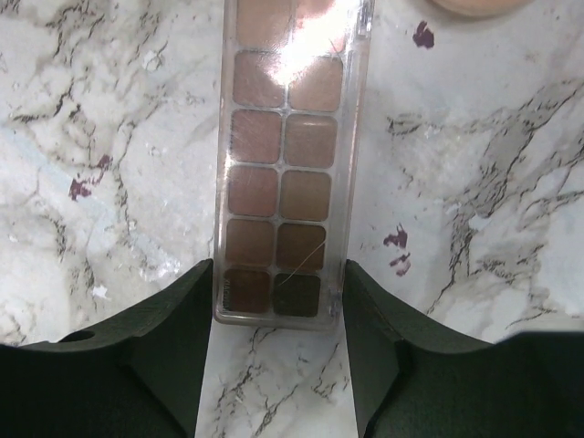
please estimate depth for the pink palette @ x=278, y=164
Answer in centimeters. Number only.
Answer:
14
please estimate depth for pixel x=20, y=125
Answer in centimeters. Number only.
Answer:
15
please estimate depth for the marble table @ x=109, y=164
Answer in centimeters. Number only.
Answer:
15
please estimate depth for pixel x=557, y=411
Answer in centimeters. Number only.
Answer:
3
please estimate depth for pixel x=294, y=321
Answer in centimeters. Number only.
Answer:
15
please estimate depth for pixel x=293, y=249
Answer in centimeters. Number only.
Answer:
14
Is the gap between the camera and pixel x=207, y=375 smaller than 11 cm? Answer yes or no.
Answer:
No
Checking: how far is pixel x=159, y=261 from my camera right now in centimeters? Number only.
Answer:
16
